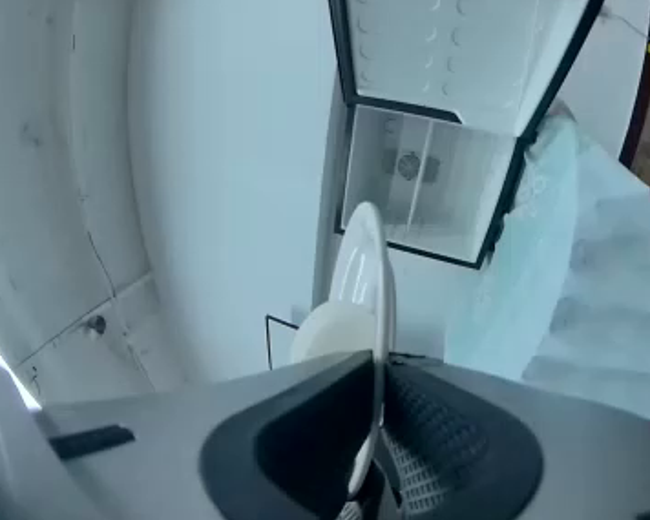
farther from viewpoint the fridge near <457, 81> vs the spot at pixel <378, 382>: The fridge near <457, 81>
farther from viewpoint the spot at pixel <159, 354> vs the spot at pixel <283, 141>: The spot at pixel <159, 354>
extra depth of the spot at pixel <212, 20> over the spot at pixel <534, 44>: 807mm
